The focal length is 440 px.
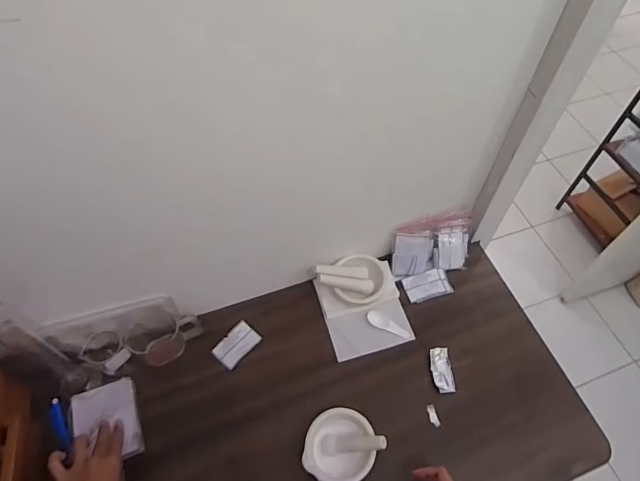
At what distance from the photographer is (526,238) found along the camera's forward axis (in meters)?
1.746

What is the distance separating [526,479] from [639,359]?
1319mm

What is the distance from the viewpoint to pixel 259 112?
691mm

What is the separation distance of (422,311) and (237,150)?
1.420 ft

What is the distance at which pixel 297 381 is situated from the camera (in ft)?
2.481

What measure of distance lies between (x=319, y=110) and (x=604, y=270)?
1411 millimetres

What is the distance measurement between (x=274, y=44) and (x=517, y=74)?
34.6 centimetres

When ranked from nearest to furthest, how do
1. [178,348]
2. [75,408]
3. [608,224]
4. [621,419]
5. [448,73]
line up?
[448,73], [75,408], [178,348], [621,419], [608,224]

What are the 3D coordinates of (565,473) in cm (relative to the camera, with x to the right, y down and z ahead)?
(36.8, 34.8, 64.7)

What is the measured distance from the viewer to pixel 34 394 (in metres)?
0.735

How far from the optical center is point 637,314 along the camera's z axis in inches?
65.95

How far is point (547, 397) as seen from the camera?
0.696 m

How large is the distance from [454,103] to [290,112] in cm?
25.8

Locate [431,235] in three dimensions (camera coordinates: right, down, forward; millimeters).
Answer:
(212, -10, 825)

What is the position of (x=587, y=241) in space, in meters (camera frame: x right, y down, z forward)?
(1.149, 0.003, 1.829)

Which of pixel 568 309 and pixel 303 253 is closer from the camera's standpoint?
pixel 303 253

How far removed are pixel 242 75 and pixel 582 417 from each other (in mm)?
749

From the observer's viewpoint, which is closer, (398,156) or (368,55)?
(368,55)

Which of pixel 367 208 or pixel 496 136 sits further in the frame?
pixel 367 208

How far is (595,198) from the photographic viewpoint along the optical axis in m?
1.727

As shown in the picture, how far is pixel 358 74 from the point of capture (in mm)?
673

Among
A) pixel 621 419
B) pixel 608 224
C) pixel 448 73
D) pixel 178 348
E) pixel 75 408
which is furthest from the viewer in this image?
pixel 608 224

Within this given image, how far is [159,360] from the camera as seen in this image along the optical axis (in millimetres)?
759
